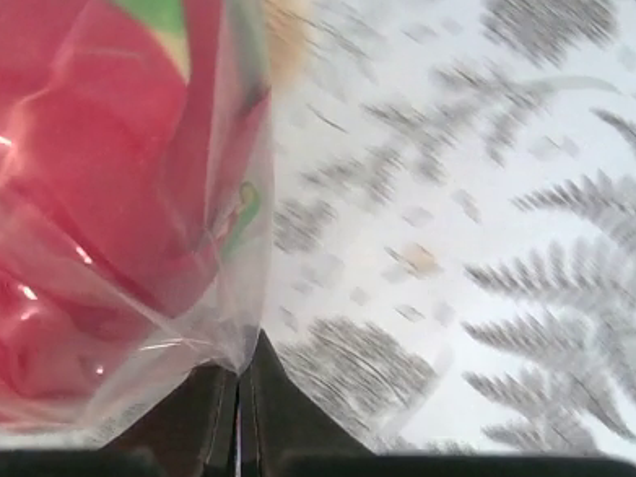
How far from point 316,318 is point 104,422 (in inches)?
3.13

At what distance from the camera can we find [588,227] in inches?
9.32

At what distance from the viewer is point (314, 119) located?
0.22 m

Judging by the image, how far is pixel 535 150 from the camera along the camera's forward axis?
233mm

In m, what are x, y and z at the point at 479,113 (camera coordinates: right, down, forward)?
(0.055, -0.043, 0.229)

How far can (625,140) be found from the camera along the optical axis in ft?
0.78

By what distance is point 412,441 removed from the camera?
0.23m

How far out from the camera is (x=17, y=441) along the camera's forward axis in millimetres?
203

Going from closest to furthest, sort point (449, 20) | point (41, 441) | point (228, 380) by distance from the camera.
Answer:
point (228, 380) → point (41, 441) → point (449, 20)

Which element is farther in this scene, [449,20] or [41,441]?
[449,20]

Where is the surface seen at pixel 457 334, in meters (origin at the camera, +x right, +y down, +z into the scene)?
(0.048, 0.034, 0.229)

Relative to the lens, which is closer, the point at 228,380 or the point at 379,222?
the point at 228,380

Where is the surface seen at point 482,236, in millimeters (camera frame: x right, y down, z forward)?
(57, 0, 230)

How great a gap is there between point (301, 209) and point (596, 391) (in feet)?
0.41

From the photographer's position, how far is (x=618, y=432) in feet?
0.79

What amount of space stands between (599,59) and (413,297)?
106 mm

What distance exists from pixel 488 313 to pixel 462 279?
1.5 centimetres

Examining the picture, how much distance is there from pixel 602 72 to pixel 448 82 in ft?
0.18

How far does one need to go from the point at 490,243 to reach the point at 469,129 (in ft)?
0.13

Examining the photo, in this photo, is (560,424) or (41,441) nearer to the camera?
(41,441)

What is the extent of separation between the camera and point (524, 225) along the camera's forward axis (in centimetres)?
23.3

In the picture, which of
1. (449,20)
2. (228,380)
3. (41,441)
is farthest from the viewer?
(449,20)

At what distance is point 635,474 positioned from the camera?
0.115 feet
